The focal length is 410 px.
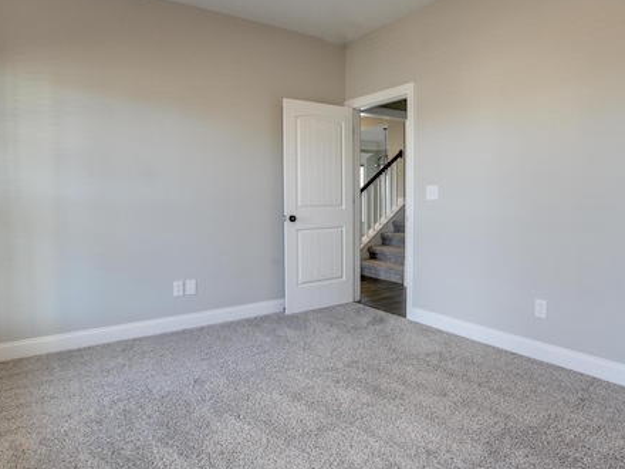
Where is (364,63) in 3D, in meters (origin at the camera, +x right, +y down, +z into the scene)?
(0.53, -1.74, 4.11)

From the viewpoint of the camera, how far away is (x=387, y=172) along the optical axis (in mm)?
6599

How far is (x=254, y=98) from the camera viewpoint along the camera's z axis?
382 centimetres

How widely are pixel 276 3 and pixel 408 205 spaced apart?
204 centimetres

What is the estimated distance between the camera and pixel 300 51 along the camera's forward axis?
13.3 feet

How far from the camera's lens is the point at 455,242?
3.33 meters

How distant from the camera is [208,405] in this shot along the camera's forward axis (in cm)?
230

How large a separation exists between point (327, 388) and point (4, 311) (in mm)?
2281

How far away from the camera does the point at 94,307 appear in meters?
3.24

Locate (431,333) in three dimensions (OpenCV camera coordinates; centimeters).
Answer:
(98, 80, 339)

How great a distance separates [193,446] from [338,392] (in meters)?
0.83

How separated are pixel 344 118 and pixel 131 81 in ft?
6.48

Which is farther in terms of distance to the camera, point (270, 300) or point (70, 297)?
point (270, 300)

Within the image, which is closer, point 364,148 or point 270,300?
point 270,300

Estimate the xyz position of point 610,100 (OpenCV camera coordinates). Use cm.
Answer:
(177, -80, 234)

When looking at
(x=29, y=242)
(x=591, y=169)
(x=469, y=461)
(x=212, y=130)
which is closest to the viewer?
(x=469, y=461)

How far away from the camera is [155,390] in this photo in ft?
8.20

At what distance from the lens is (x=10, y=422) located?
2.18 m

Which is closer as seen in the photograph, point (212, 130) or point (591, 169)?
point (591, 169)

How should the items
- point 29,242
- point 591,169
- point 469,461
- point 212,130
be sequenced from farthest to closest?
point 212,130
point 29,242
point 591,169
point 469,461

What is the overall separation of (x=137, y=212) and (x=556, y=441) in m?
3.10

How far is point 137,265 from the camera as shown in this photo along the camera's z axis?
3377mm

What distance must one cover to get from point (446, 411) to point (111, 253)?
8.58 feet
